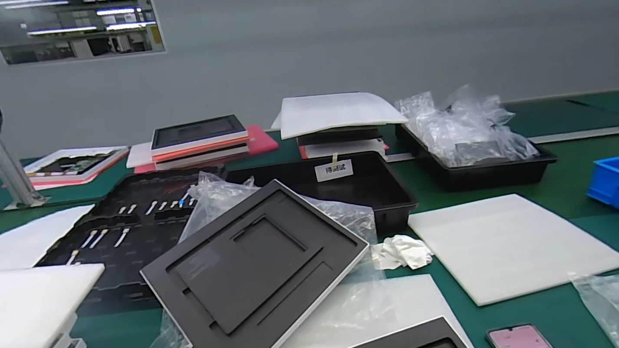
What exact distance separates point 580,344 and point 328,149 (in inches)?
26.02

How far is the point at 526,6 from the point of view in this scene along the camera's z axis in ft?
4.29

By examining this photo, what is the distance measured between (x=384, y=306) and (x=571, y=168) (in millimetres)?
1317

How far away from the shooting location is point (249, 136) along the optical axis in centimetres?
103.4

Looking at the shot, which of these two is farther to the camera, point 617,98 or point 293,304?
point 617,98

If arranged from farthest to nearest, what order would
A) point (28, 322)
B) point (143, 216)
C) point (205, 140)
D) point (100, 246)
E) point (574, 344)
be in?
point (205, 140)
point (143, 216)
point (100, 246)
point (574, 344)
point (28, 322)

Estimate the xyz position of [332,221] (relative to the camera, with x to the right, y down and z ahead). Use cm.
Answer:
(4.4, 9.0, 56.9)

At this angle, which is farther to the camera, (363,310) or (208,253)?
(208,253)

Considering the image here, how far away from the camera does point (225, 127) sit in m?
1.05

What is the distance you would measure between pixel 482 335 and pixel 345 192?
51.3 cm

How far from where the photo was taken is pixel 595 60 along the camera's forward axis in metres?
1.04

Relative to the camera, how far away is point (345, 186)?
88.8 cm

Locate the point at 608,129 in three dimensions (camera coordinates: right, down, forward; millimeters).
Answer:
(1047, -156, 1057)

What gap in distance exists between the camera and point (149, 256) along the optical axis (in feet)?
1.97

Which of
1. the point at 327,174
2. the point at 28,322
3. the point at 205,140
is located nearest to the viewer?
the point at 28,322

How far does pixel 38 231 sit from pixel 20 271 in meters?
0.39

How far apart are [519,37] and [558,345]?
1.44 meters

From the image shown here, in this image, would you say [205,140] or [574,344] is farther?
[205,140]

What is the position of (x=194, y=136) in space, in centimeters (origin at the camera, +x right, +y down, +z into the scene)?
(-38.6, -12.8, 101.7)

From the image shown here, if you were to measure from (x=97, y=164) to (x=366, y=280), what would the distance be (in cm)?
104.5

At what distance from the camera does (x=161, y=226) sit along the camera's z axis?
696 mm

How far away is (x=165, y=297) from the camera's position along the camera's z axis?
46.3cm

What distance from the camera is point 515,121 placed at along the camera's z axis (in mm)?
1452
